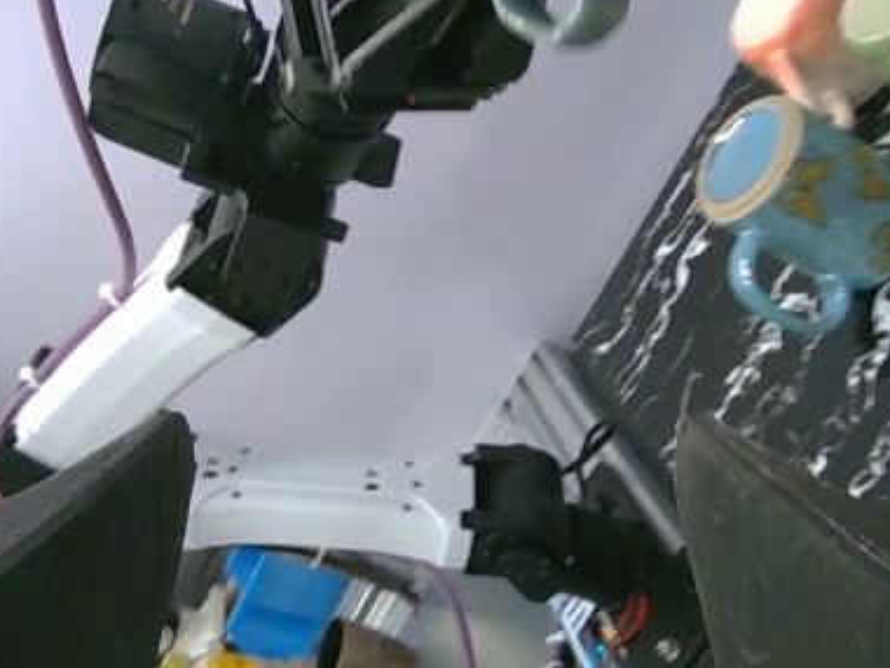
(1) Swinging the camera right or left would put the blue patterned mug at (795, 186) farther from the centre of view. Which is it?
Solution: Left
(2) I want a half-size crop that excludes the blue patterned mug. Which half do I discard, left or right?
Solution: Right
